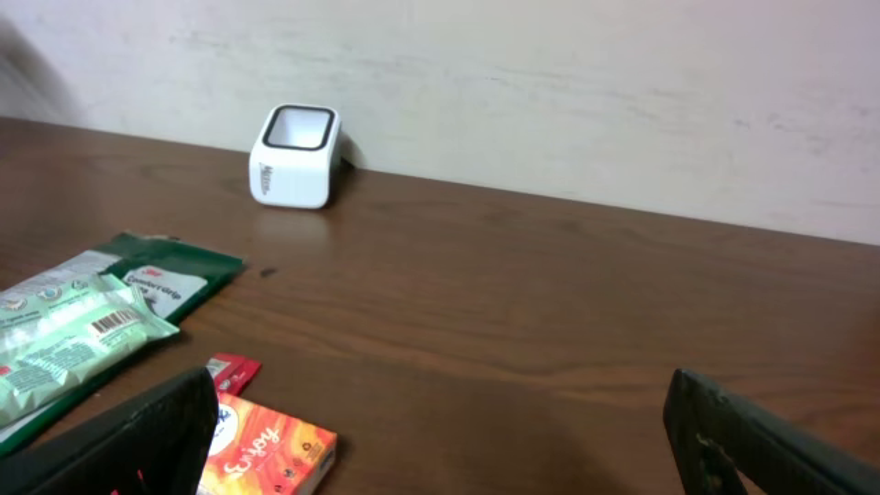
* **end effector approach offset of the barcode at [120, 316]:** 6.8 inches
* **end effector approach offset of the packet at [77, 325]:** 6.3 inches
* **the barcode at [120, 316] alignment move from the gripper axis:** left by 8.2 inches; down by 3.7 inches
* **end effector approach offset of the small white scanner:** 16.0 inches
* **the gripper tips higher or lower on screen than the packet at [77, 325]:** lower
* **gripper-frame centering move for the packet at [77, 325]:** left by 8.9 inches; down by 3.6 inches
